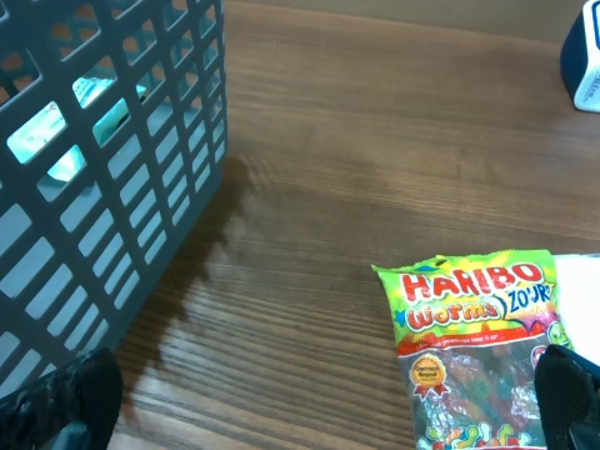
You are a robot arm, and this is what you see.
**Question:** Pushed sideways the short way to the frame's border, which border does the candy bag near (478, 326) hit, left or right?
**Answer:** Right.

**Question:** To get the grey basket near (20, 295) out of the picture by the shortest sideways route, do I slide it left or right?
**Answer:** Left.

